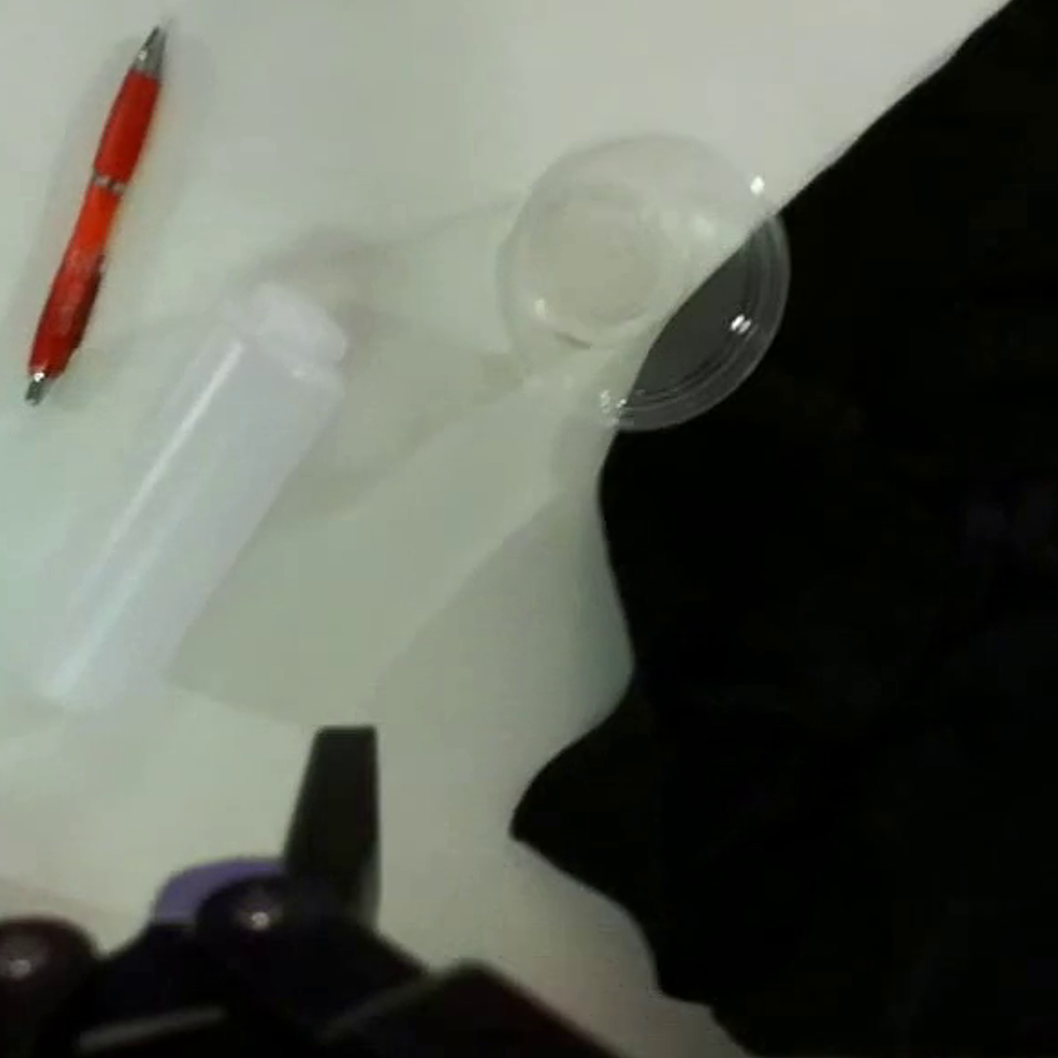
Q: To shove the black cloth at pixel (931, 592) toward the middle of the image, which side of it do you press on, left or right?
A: Right.
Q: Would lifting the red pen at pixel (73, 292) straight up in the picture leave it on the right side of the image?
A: No.
